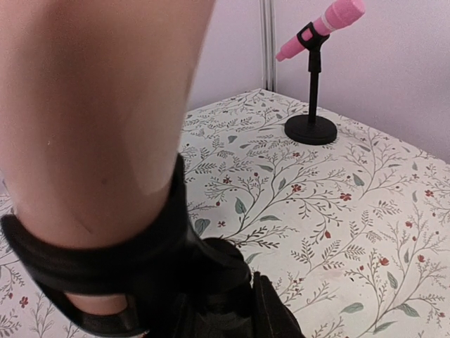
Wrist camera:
Counting pixel columns from the left edge, does the bright pink microphone come after the middle column?
Answer:
yes
If you had to nudge the bright pink microphone into the gripper's reach, which direction, left or right, in the camera frame would you nudge it?
Answer:
left
